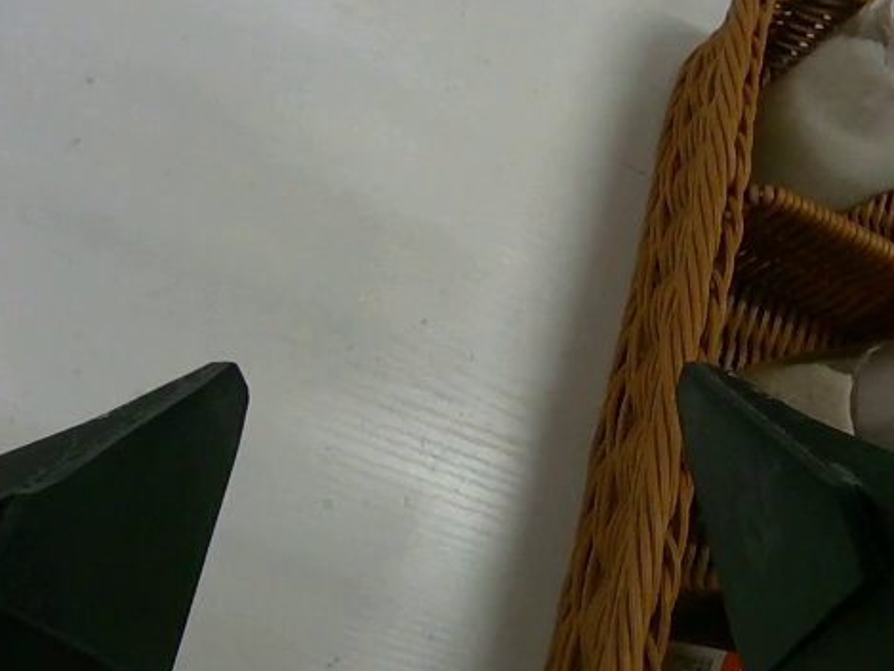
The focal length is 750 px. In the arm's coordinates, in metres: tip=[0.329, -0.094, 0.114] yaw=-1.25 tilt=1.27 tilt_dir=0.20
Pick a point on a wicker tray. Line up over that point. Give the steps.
Wicker tray: pixel (751, 277)
Going straight down, the gripper lands at: (361, 457)
Error right in the image ≈ 0.145 m
Error up in the image ≈ 0.073 m
Image right, in the arm's axes = (cos(yaw), sin(yaw)) = (cos(-1.25), sin(-1.25)) = (0.315, -0.949)
Image up, in the arm's axes = (-sin(yaw), cos(yaw)) = (0.949, 0.315)
Move = error right × image right + error up × image up = 0.145 × (0.315, -0.949) + 0.073 × (0.949, 0.315) = (0.115, -0.115) m
Target = tip + move = (0.329, -0.094) + (0.115, -0.115) = (0.444, -0.209) m
Length of the move = √(0.115² + (-0.115)²) = 0.163 m
Lined up to begin with (within 0.02 m)? 0.163 ≥ 0.02, so no
